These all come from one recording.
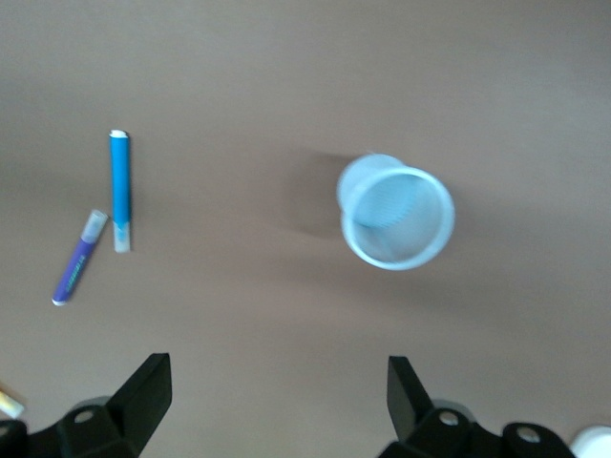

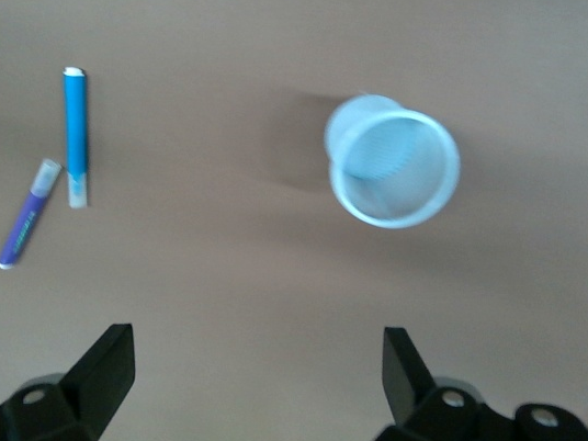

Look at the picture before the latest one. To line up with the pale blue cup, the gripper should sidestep right.
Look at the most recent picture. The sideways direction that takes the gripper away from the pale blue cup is left.
